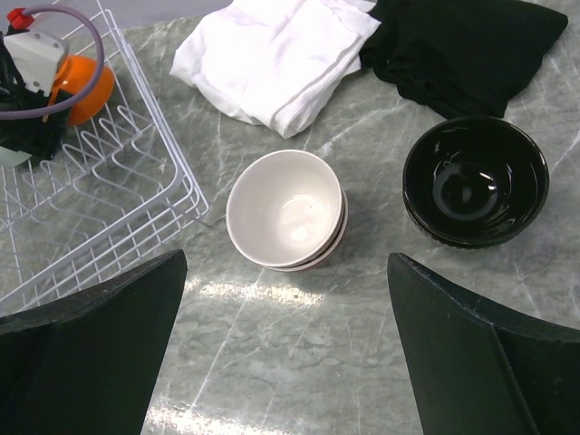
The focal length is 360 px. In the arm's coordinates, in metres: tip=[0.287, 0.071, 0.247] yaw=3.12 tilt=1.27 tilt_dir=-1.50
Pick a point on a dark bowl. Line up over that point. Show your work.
Dark bowl: pixel (476, 176)
Spot straight below the gripper: (360, 318)
Error right in the picture ≈ 0.121 m
Error up in the picture ≈ 0.122 m
Picture right, in the arm's axes = (cos(yaw), sin(yaw)) = (cos(3.12), sin(3.12)) = (-1.000, 0.022)
Picture up, in the arm's axes = (-sin(yaw), cos(yaw)) = (-0.022, -1.000)
Move = error right × picture right + error up × picture up = 0.121 × (-1.000, 0.022) + 0.122 × (-0.022, -1.000) = (-0.124, -0.119) m
New position = tip + move = (0.287, 0.071) + (-0.124, -0.119) = (0.163, -0.048) m
Length of the move = √((-0.124)² + (-0.119)²) = 0.172 m
Lined up before the move (within 0.02 m)? 0.172 ≥ 0.02, so no
